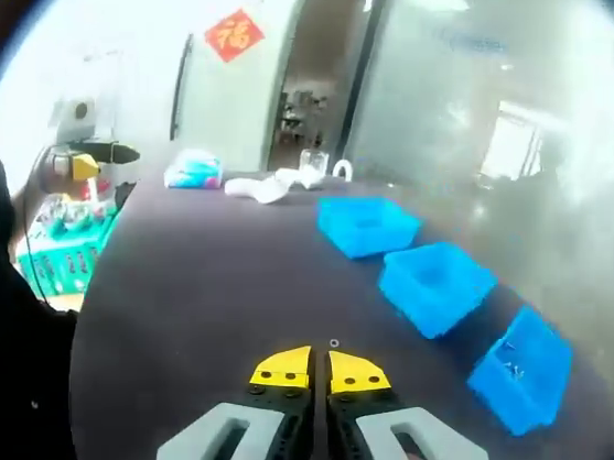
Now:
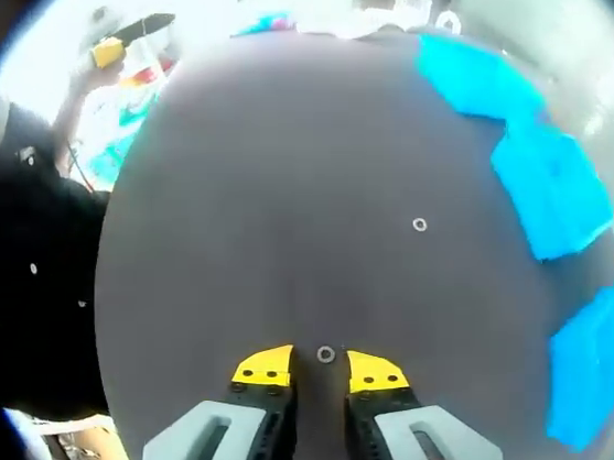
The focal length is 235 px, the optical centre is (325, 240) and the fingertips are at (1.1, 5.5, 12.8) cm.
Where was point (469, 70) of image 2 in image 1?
[356, 224]
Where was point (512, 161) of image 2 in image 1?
[392, 280]
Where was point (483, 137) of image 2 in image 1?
[370, 271]
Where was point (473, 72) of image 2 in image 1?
[359, 223]
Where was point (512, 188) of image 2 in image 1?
[395, 299]
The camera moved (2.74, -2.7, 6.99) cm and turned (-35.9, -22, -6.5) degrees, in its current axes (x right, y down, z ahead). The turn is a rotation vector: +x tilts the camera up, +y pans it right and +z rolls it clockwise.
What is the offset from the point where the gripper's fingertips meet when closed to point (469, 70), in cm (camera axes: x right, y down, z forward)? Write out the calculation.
In image 1: (356, 224)
Lens distortion: too large to triangulate
Estimated depth: about 15.7 cm
Right of the camera: about 14.6 cm
Down from the camera: about -17.3 cm
From the fingertips = (right, down, depth) - fingertips = (14.6, -17.3, 15.7) - (1.1, 5.5, 12.8) = (13.5, -22.8, 2.9) cm
Would the fingertips close on that exact spot? no
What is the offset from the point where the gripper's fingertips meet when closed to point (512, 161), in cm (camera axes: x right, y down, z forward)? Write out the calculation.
In image 1: (392, 280)
Lens distortion: too large to triangulate
Estimated depth: about 14.3 cm
Right of the camera: about 15.8 cm
Down from the camera: about -6.7 cm
From the fingertips = (right, down, depth) - fingertips = (15.8, -6.7, 14.3) - (1.1, 5.5, 12.8) = (14.7, -12.2, 1.5) cm
Would the fingertips close on that exact spot? no
